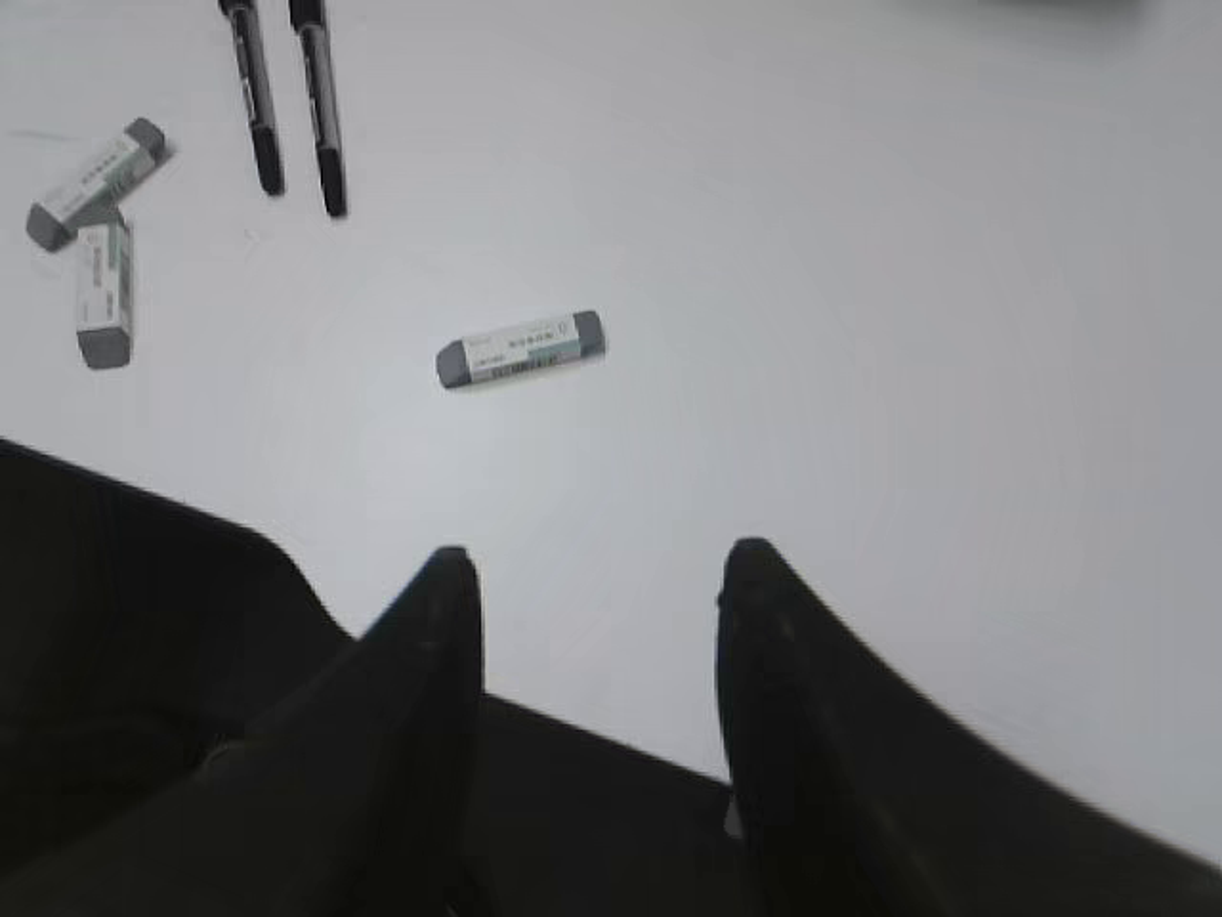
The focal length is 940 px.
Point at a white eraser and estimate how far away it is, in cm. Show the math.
Pixel: (104, 262)
Opposite edges: (104, 224), (104, 367)
Size in the image = 367 - 224 = 143 px
Physical size ≈ 5.6 cm
Depth = focal length · physical size / size in the image = 940 · 5.6 / 143 = 36.8 cm
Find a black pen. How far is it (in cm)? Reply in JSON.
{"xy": [333, 157], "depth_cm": 37.8}
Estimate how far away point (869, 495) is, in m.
0.347
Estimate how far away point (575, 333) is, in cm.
35.4
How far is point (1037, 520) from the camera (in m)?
0.347
